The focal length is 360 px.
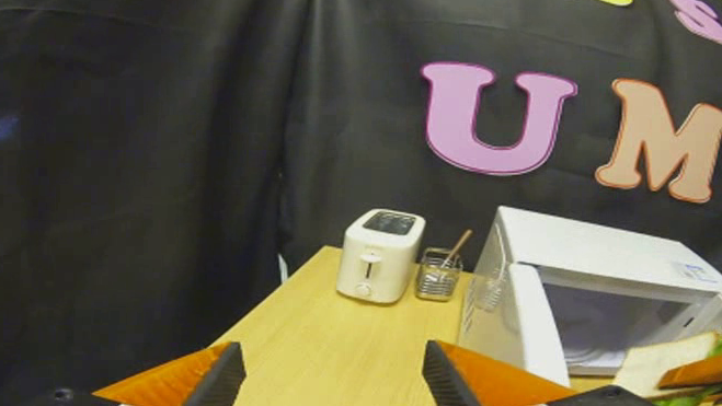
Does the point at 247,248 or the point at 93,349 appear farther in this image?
the point at 247,248

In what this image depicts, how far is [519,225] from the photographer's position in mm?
515

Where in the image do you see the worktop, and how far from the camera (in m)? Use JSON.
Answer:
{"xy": [336, 364], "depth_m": 0.479}

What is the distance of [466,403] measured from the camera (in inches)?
3.48

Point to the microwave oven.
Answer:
[610,299]

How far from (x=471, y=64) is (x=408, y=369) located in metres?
0.703

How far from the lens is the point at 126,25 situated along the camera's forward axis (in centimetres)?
37.9

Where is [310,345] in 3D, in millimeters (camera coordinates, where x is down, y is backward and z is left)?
(261, -519, 79)

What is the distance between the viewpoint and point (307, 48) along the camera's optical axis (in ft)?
2.540

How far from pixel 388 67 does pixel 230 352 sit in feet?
2.555

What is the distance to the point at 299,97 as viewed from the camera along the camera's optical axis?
80.7cm

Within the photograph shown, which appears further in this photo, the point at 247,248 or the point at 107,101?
the point at 247,248

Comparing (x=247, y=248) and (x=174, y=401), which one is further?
(x=247, y=248)

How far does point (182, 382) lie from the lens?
0.297 feet

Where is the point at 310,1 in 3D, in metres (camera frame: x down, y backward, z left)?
(-0.580, -0.743, 0.116)

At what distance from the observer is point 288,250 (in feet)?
3.088

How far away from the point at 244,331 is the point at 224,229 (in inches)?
11.45

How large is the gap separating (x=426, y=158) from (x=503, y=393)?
730 mm

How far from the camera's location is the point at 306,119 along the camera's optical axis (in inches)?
32.13
